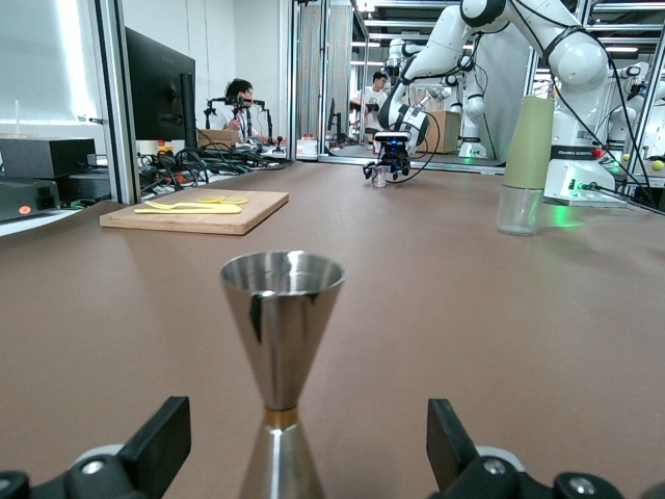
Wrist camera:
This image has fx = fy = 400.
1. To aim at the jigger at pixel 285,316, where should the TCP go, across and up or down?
left 0.7 centimetres, up 4.4 centimetres
